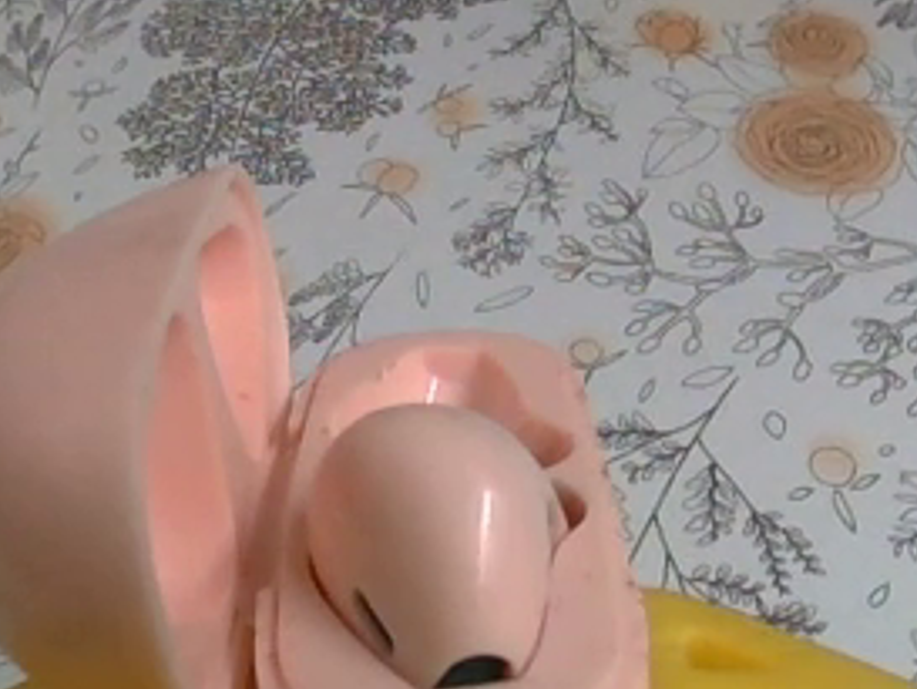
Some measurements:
Hey, how wide's the earbud at column 434, row 522? -> Something like 1.3 centimetres.
